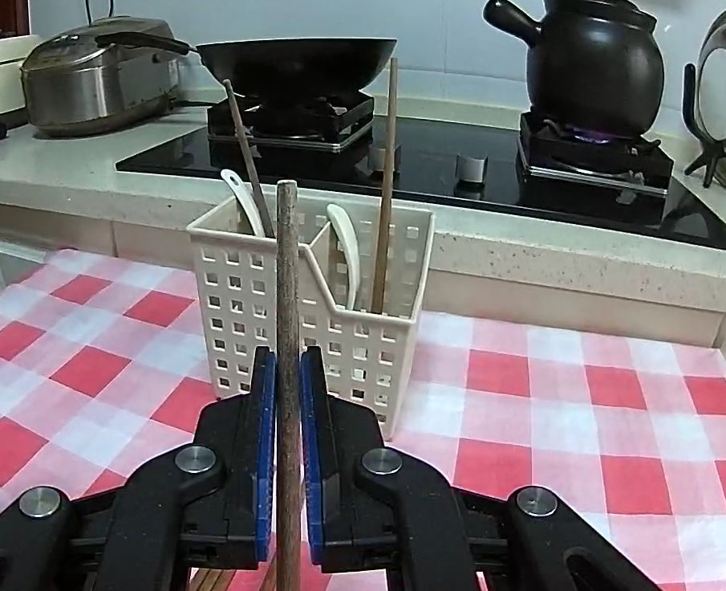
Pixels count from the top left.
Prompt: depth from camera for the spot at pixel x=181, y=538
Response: 6.6 cm.

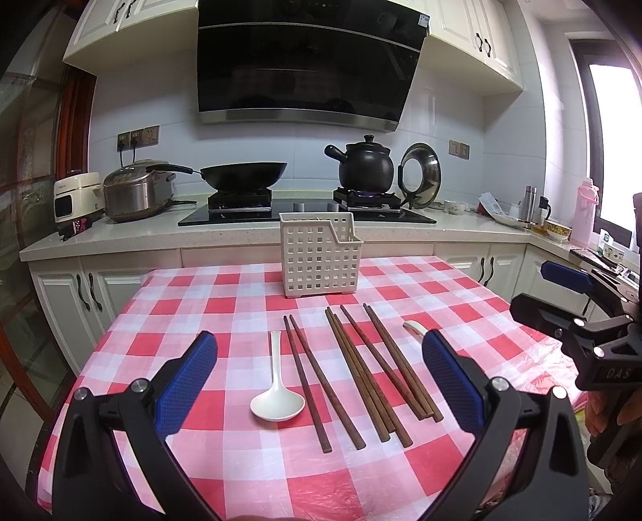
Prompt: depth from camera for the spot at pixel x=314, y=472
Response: 16.2 cm.

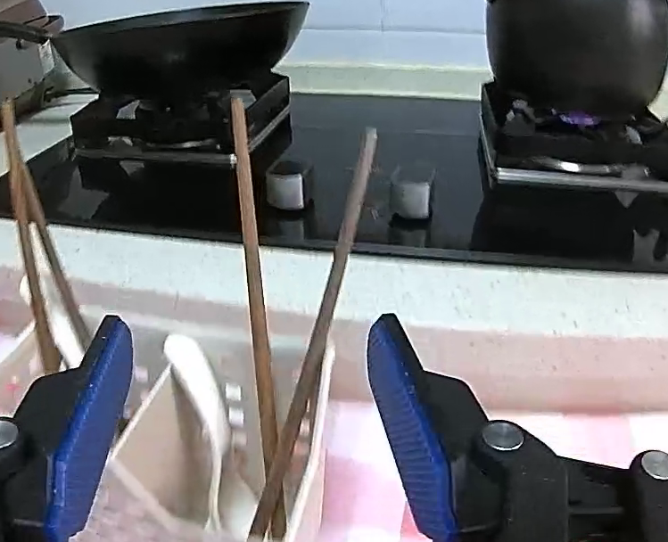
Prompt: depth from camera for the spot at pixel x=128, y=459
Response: 20.7 cm.

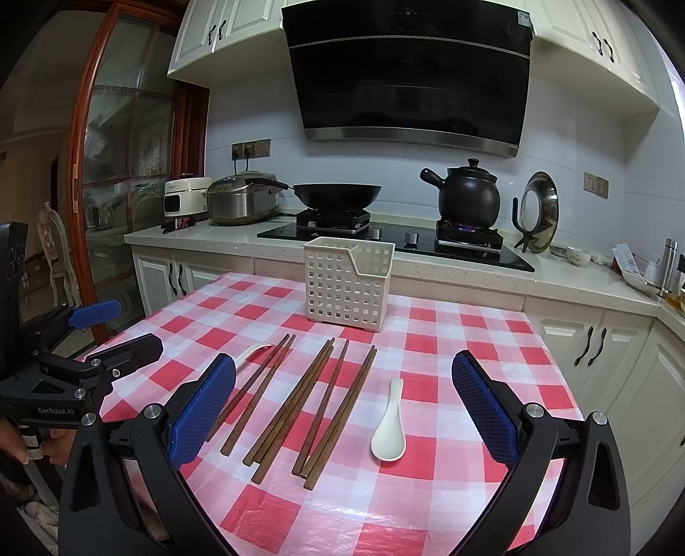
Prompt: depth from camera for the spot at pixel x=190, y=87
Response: 107.5 cm.

